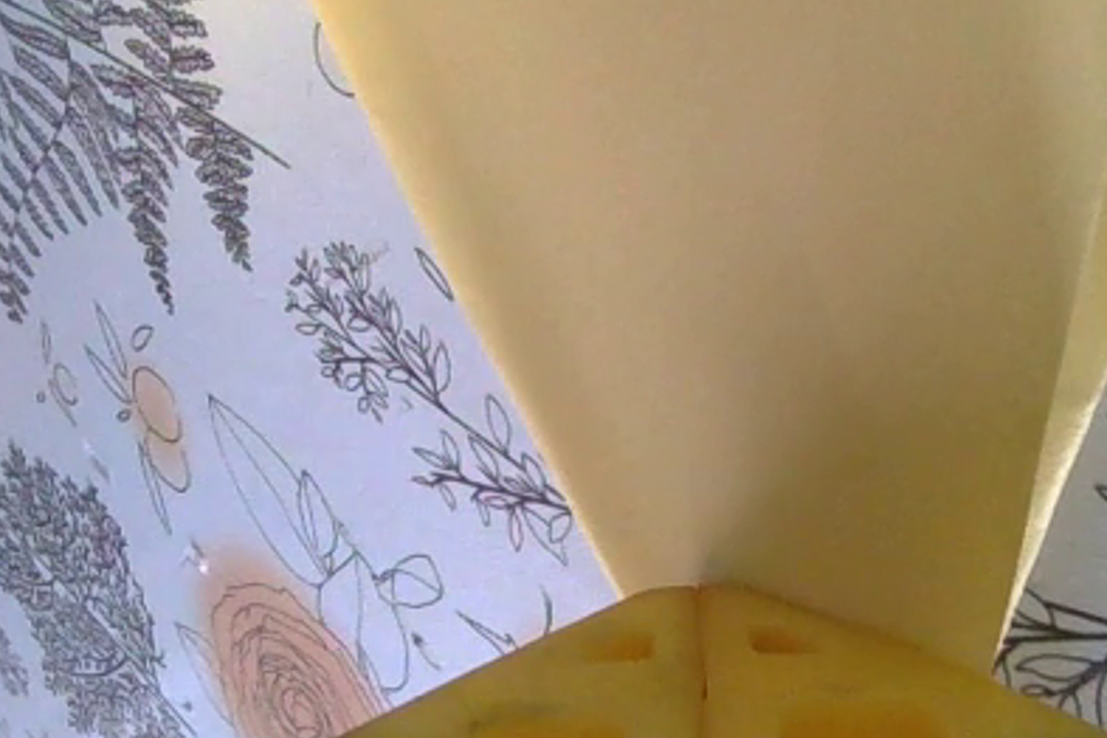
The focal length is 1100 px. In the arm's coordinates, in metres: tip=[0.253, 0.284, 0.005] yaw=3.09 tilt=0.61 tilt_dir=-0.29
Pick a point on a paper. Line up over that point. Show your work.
Paper: at (750, 111)
Where the gripper would land: (709, 638)
Gap right in the picture ≈ 0.006 m
Gap up in the picture ≈ 0.046 m
Picture right, in the arm's axes = (cos(yaw), sin(yaw)) = (cos(3.09), sin(3.09)) = (-0.999, 0.052)
Picture up, in the arm's axes = (-sin(yaw), cos(yaw)) = (-0.052, -0.999)
Move = gap right × picture right + gap up × picture up = 0.006 × (-0.999, 0.052) + 0.046 × (-0.052, -0.999) = (-0.008, -0.046) m
New position = tip + move = (0.253, 0.284) + (-0.008, -0.046) = (0.245, 0.238) m
Length of the move = √((-0.008)² + (-0.046)²) = 0.047 m
Lined up already (within 0.02 m)? 0.047 ≥ 0.02, so no
